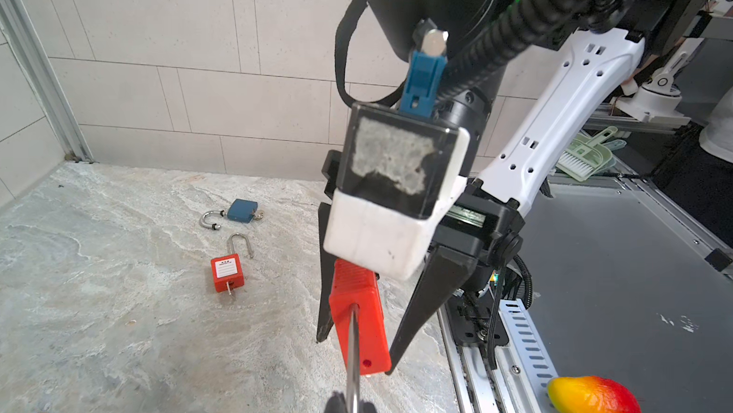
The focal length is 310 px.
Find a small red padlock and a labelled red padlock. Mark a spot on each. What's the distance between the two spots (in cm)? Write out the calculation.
Small red padlock: at (228, 276), depth ≈ 43.9 cm
Labelled red padlock: at (354, 289), depth ≈ 13.4 cm
Offset across the image ≈ 16.8 cm
Depth offset = 43.9 - 13.4 = 30.5 cm
Straight-line distance = √(offset across the image² + depth offset²) = √(16.8² + 30.5²) = 34.8 cm
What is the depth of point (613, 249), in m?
0.566
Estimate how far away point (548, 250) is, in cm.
55.1
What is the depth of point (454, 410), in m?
0.353
